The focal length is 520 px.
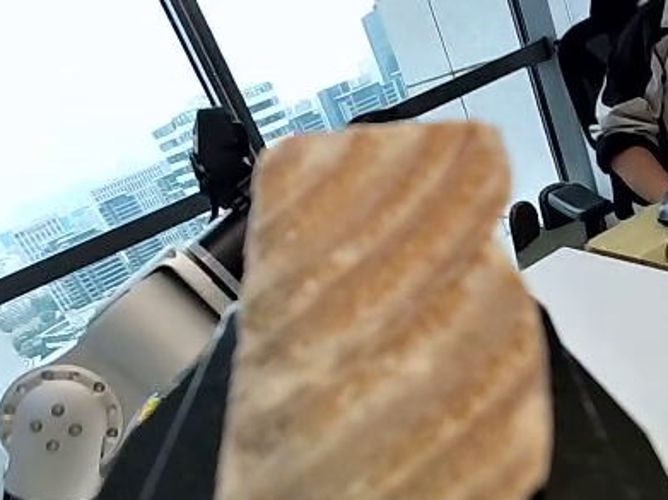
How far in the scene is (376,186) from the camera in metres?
0.062

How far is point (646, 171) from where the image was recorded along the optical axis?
104.6cm

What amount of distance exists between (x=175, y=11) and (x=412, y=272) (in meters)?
1.634

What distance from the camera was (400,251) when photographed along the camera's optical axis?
0.201 feet

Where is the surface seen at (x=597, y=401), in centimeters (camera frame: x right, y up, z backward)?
(3.5, -2.0, -6.6)

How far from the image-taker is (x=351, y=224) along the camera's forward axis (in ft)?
0.203

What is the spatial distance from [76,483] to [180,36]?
146.8cm

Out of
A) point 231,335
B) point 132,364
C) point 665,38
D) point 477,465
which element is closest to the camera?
point 477,465

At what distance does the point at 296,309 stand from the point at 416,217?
0.71 inches

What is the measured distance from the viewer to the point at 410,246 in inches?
2.41

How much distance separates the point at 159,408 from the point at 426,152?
1.92 inches

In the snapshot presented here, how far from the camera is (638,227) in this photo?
2.356 ft

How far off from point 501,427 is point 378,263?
2.4 centimetres

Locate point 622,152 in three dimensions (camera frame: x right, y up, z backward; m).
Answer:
(0.636, 0.215, -1.085)

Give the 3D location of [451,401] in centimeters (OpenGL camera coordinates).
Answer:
(1.4, -1.8, -5.9)

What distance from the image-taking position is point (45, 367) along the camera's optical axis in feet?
0.948

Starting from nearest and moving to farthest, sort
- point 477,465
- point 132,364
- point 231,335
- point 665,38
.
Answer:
point 477,465, point 231,335, point 132,364, point 665,38

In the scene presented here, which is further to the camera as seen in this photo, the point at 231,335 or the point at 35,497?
the point at 35,497

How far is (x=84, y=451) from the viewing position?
281 millimetres

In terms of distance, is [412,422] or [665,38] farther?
[665,38]

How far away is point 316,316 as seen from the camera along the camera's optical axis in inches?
2.40

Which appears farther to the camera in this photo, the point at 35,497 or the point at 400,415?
the point at 35,497
